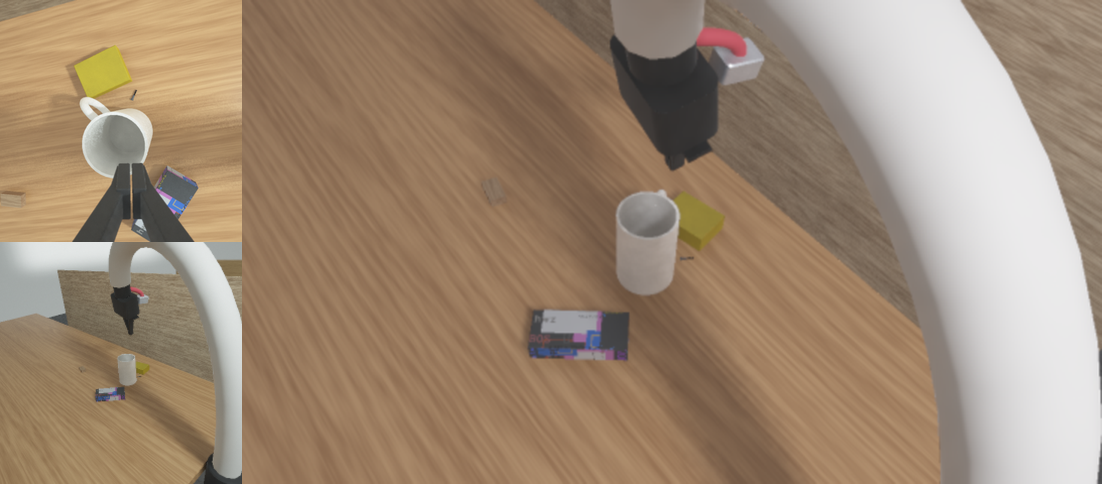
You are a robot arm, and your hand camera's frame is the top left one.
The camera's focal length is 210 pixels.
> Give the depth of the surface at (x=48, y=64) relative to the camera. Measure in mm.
349 mm, roughly.
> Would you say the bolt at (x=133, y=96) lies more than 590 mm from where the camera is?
no
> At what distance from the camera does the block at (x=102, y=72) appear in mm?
Somewhere near 305 mm.
